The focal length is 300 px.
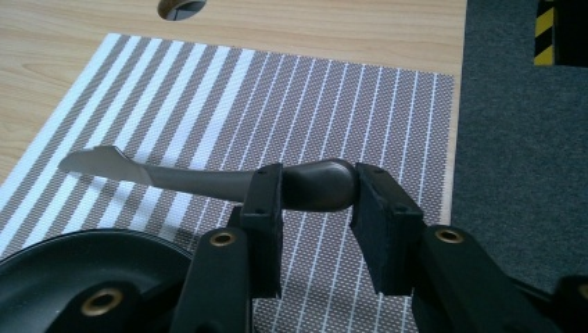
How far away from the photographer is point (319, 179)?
10.0 centimetres

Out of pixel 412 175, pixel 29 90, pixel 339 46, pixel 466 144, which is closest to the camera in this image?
pixel 412 175

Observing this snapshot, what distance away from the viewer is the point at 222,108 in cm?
22.7

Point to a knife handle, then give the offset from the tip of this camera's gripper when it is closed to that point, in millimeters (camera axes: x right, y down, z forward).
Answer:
[319,186], offset (0, 0, -12)

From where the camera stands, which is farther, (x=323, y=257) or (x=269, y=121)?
(x=269, y=121)

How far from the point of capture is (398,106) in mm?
208

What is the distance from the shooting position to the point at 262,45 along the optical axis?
250 millimetres

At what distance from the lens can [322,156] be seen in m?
0.20

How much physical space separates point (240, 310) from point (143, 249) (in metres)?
0.14

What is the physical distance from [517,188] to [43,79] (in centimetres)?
100.5

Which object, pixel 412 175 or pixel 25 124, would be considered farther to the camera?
pixel 25 124

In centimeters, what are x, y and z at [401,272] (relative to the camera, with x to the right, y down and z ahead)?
(2.7, 2.6, 7.4)

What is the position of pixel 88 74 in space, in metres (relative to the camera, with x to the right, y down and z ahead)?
(-0.180, -0.081, 0.262)

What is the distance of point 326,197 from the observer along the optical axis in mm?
101

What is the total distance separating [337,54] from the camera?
0.769 feet

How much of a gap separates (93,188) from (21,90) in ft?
0.45

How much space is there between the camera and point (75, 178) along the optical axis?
217 mm

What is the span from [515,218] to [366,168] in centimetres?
89.3
